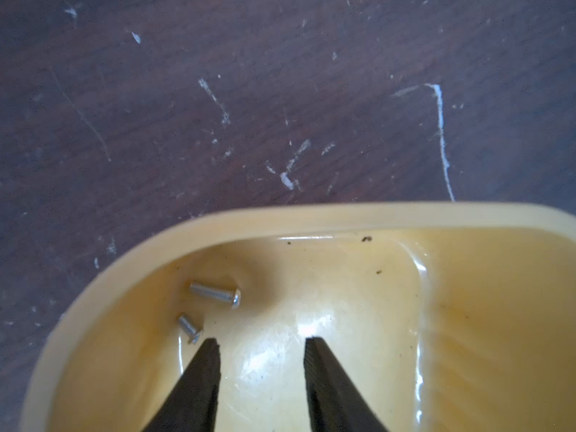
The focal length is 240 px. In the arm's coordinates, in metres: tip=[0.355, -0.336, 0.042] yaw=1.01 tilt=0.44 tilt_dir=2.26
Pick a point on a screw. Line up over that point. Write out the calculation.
Screw: at (229, 296)
Spot straight below the gripper: (251, 318)
Offset right in the image ≈ -0.011 m
Offset up in the image ≈ 0.012 m
Image right, in the arm's axes = (cos(yaw), sin(yaw)) = (cos(1.01), sin(1.01)) = (0.532, 0.847)
Image up, in the arm's axes = (-sin(yaw), cos(yaw)) = (-0.847, 0.532)
Move = offset right * image right + offset up * image up = -0.011 * (0.532, 0.847) + 0.012 * (-0.847, 0.532) = (-0.016, -0.003) m
Target = tip + move = (0.355, -0.336) + (-0.016, -0.003) = (0.339, -0.339) m
Distance to move = sqrt((-0.016)^2 + (-0.003)^2) = 0.016 m
Lined up already (within 0.02 m)? 0.016 < 0.02, so yes
